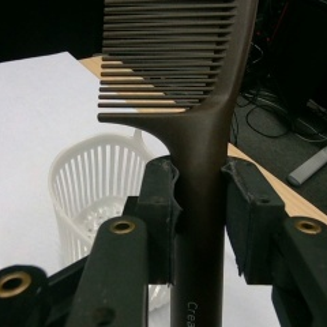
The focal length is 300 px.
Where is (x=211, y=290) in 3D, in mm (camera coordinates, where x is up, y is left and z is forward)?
(-38, -15, 89)

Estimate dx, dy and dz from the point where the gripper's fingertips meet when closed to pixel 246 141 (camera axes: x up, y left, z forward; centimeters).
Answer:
(12.5, -42.5, 143.9)

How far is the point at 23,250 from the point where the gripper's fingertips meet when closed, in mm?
225

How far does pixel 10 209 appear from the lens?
0.301m

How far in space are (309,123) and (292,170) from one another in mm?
446

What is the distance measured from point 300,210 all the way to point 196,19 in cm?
37.1

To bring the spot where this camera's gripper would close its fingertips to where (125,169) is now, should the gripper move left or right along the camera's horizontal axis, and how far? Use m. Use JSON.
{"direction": "left", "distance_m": 0.049}

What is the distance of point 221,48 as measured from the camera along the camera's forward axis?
0.261ft

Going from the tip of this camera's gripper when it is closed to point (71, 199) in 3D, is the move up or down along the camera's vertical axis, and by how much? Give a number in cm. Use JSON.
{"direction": "down", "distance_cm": 2.7}

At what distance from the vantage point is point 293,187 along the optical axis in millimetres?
1351

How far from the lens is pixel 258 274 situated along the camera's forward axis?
73 mm

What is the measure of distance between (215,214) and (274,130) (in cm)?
169.6

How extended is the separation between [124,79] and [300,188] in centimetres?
142.5

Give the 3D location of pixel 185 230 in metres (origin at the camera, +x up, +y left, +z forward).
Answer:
(-0.020, -0.007, 0.087)

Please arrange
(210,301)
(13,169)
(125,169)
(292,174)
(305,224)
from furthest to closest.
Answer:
(292,174) → (13,169) → (125,169) → (210,301) → (305,224)

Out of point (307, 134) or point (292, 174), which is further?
point (307, 134)

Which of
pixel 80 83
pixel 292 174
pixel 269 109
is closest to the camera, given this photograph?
pixel 80 83

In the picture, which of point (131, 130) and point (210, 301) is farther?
point (131, 130)

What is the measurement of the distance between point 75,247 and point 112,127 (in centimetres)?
23.7

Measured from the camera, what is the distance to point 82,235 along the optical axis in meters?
0.187

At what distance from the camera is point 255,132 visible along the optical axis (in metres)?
1.613

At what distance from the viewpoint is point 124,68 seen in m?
0.084

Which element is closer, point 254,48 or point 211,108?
point 211,108

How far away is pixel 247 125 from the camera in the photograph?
5.392ft

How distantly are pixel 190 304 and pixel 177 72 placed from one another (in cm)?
6.8

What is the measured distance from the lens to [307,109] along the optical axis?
1804 millimetres

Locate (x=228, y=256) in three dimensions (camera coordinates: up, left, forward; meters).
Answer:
(-0.096, -0.067, 0.301)
